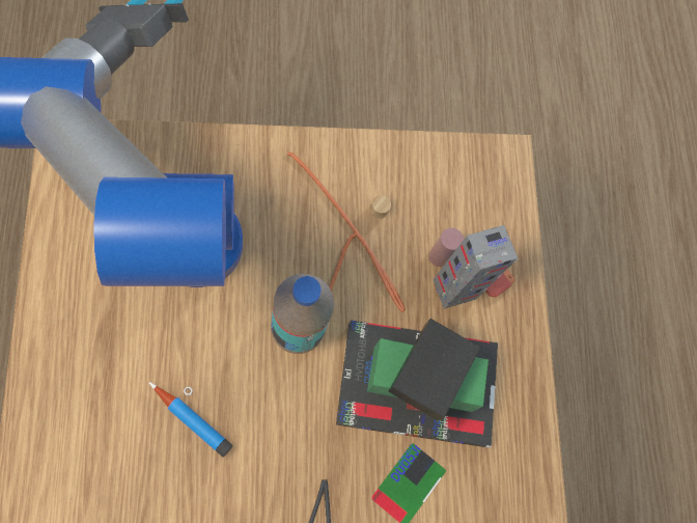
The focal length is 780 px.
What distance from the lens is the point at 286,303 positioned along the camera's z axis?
86.0cm

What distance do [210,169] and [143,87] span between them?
37.54 inches

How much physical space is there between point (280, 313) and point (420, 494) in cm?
29.1

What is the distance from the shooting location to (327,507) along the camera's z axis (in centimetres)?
93.3

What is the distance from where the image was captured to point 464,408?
966 millimetres

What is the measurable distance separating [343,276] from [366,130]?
0.720 ft

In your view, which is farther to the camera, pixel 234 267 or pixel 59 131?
pixel 234 267

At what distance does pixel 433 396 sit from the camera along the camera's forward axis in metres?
0.893

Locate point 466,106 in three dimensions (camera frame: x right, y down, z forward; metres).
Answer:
(0.299, -0.394, 1.992)

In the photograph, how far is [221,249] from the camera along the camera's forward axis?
1.968ft

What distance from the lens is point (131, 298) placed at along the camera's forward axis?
0.989m

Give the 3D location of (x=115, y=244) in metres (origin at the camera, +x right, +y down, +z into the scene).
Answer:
(-0.178, -0.013, 0.590)

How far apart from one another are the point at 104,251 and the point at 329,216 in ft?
1.625

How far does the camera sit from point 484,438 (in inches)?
38.34

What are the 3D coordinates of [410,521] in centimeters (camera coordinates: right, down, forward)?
(7.4, 31.4, 94.4)

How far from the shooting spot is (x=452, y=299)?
98.7 cm

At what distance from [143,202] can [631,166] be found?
1657mm

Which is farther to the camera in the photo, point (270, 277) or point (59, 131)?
point (270, 277)

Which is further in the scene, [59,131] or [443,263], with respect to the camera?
[443,263]

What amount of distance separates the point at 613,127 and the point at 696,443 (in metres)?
0.798

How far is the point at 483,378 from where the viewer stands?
94.2 cm
